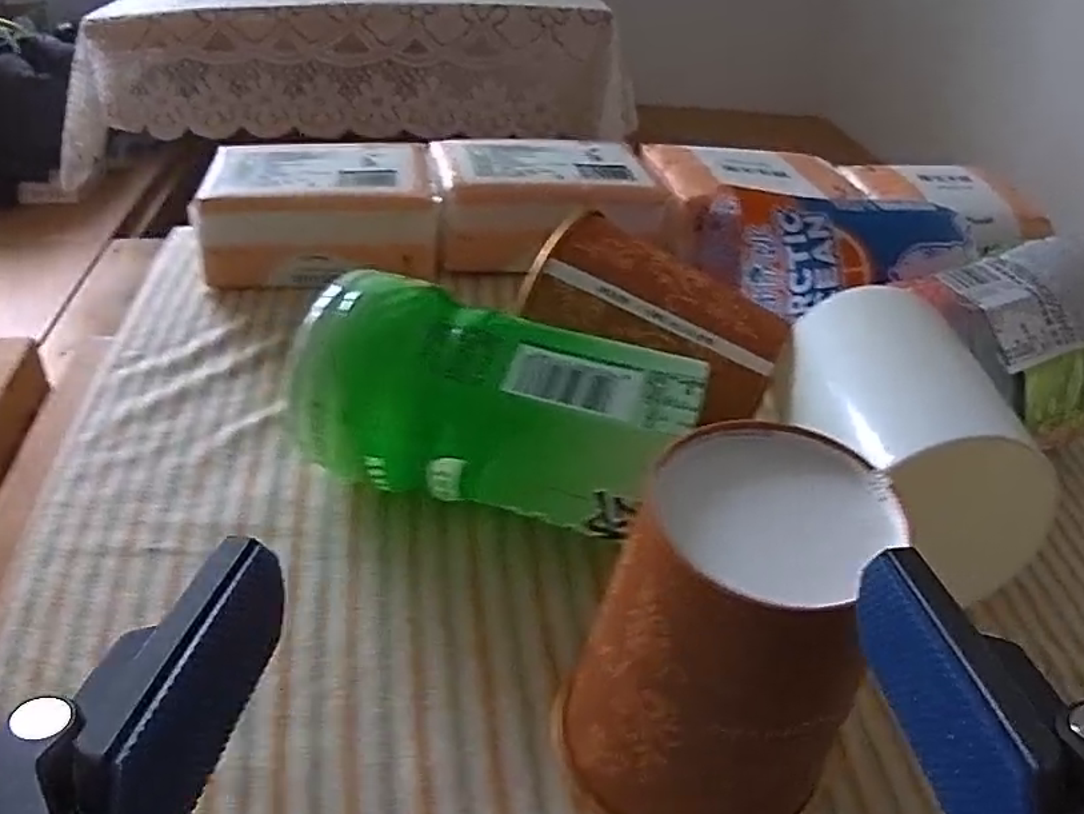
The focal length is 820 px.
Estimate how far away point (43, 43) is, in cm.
109.8
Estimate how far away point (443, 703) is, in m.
0.193
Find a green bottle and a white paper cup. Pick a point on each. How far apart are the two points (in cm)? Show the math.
Green bottle: pixel (408, 386), depth ≈ 22.4 cm
White paper cup: pixel (875, 374), depth ≈ 22.9 cm
Difference across the image ≈ 13.5 cm
Depth difference = 22.9 - 22.4 = 0.5 cm
Straight-line distance = √(difference across the image² + depth difference²) = √(13.5² + 0.5²) = 13.5 cm
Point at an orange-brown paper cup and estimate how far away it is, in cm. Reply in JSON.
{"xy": [704, 705], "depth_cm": 14.1}
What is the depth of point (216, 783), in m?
0.161
